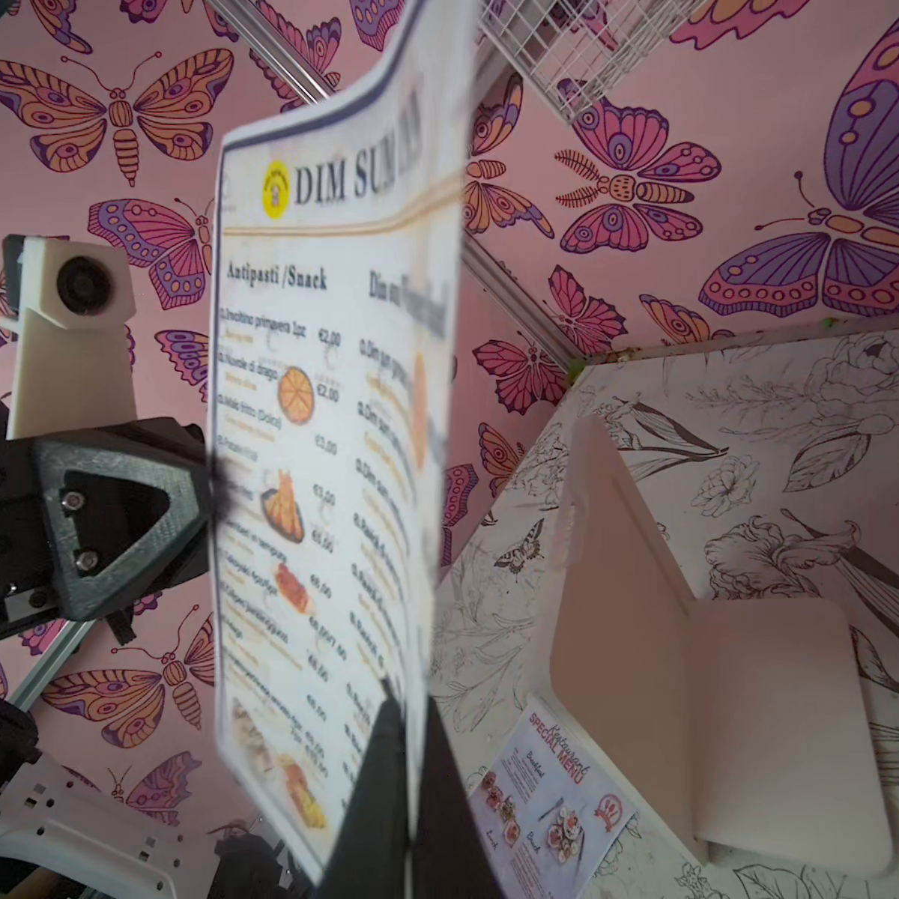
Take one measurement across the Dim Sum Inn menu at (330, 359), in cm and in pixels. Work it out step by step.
Physical size ≈ 18.4 cm
Edge pixels: (298, 860), (348, 88)
Apparent size = √((348 - 298)² + (860 - 88)²) = 774 px
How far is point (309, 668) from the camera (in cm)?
13.6
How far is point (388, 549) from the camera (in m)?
0.100
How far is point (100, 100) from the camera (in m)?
0.705
